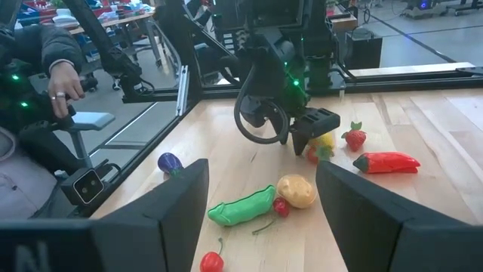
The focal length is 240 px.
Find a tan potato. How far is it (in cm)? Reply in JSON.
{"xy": [296, 190], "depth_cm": 32.0}
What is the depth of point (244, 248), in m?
0.296
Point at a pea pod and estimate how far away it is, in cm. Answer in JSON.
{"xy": [241, 205], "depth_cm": 31.9}
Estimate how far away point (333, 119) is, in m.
0.348
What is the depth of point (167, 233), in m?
0.063
